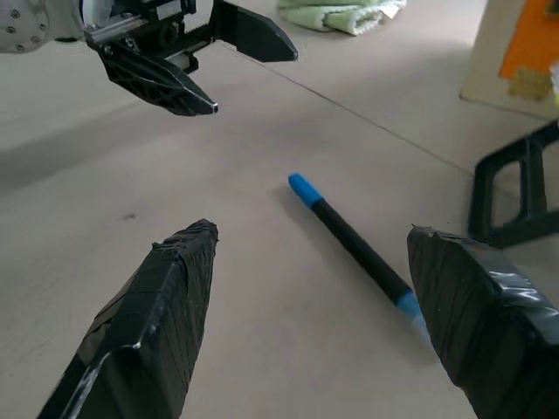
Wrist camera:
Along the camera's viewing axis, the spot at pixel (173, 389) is 6.6 centimetres out.
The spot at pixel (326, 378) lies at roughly 16.0 centimetres from the camera.
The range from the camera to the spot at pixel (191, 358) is 7.7 centimetres.
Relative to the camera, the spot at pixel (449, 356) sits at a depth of 7.6 centimetres.
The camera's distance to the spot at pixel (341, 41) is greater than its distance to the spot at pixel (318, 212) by 20.2 centimetres.
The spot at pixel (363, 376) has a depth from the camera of 15.9 centimetres.
